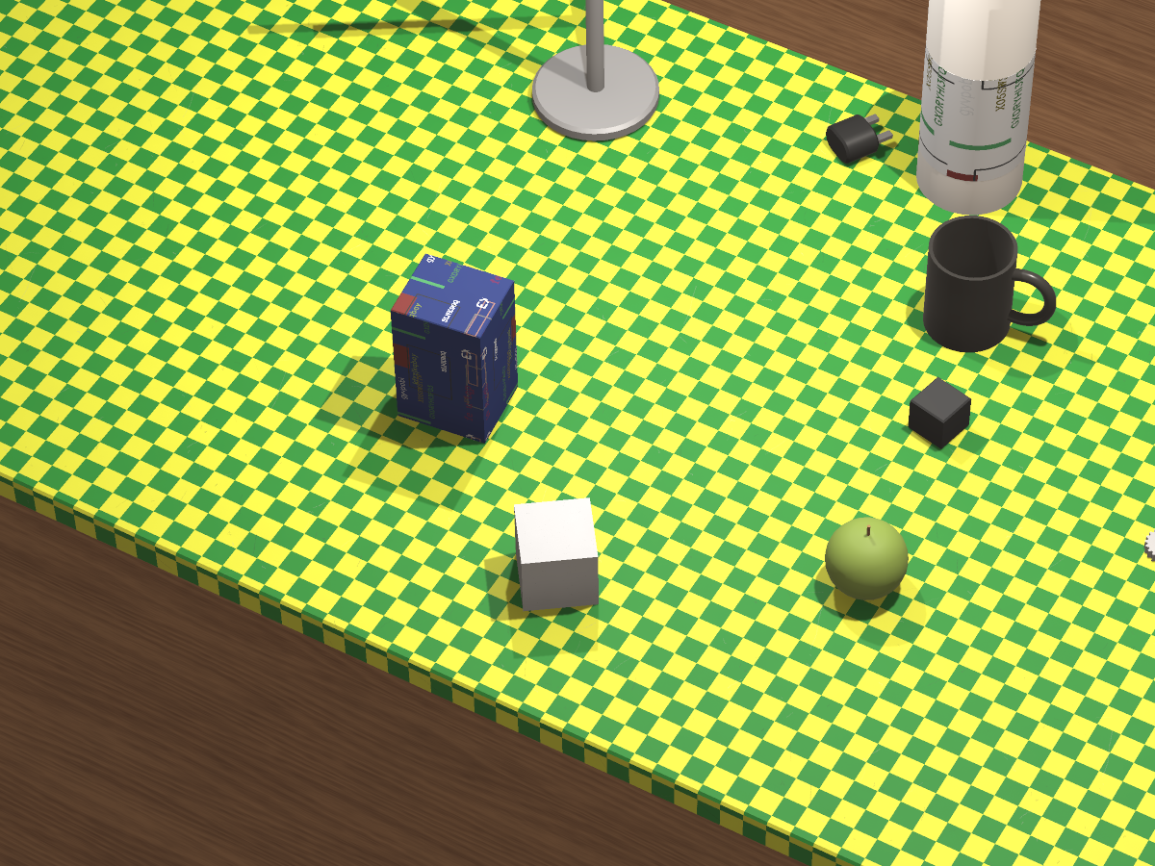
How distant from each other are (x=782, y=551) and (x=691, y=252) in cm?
32.1

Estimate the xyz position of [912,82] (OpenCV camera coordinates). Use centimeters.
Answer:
(36.9, -38.6, 444.6)

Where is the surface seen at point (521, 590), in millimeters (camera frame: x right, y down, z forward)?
(-43, 119, 3070)

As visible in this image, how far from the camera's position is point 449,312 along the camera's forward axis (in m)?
3.099

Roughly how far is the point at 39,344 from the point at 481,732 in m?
0.801

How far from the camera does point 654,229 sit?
3325 mm

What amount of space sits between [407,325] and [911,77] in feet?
4.810

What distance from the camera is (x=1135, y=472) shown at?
315.0 cm

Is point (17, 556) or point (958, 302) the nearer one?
point (958, 302)

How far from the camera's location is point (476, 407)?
314.7 centimetres

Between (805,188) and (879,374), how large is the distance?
21.2cm

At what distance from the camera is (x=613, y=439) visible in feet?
10.430

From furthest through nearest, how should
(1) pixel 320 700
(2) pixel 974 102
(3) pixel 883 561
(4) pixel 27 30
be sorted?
(1) pixel 320 700 → (4) pixel 27 30 → (2) pixel 974 102 → (3) pixel 883 561

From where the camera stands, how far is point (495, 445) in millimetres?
3176

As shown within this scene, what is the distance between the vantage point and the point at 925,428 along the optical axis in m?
3.165

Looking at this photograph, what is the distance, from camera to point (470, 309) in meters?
3.101

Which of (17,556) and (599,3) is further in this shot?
(17,556)
